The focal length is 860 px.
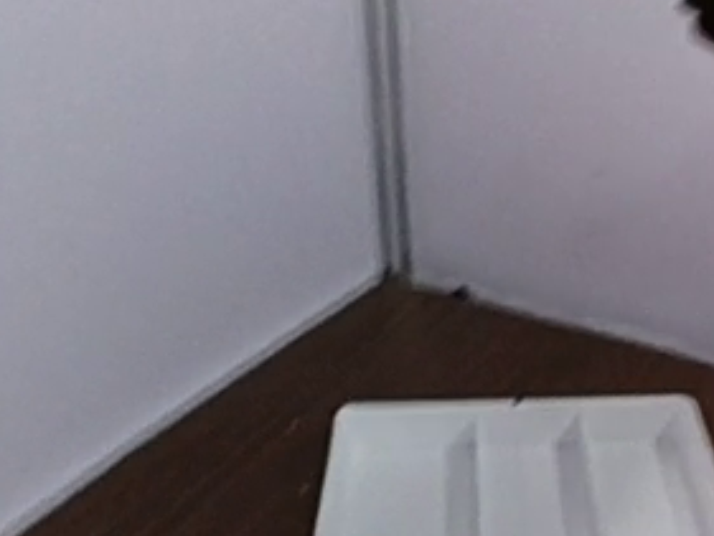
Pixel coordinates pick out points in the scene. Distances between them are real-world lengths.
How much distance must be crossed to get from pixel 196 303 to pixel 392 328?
0.20 m

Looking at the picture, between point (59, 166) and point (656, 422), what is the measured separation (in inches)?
19.83

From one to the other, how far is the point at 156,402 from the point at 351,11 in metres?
0.45

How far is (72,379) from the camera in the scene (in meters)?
0.68

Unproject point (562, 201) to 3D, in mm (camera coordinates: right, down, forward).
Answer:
(207, -70, 852)

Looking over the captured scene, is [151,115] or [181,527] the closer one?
[181,527]

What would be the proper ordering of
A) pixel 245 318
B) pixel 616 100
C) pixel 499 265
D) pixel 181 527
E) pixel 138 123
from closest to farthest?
pixel 181 527
pixel 138 123
pixel 616 100
pixel 245 318
pixel 499 265

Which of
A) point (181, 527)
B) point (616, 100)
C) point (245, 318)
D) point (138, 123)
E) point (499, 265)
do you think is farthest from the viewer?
point (499, 265)

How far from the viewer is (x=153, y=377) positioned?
74.8 centimetres

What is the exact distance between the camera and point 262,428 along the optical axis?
28.04 inches

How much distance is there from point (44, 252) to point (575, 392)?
0.45m

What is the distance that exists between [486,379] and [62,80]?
438 mm

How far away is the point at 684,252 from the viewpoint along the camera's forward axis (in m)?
0.78

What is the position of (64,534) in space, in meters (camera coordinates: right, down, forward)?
(-0.228, 0.194, 0.607)

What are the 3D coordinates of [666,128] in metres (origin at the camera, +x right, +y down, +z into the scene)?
(0.280, -0.135, 0.749)

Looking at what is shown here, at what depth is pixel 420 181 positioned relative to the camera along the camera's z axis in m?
0.96

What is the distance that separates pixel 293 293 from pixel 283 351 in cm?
7.6

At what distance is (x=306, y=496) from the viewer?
2.041ft

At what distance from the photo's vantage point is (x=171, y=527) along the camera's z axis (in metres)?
0.60

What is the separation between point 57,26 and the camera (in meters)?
0.62

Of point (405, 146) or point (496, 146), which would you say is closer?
point (496, 146)

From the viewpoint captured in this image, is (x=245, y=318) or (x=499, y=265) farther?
(x=499, y=265)

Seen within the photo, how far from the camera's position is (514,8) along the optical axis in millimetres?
811
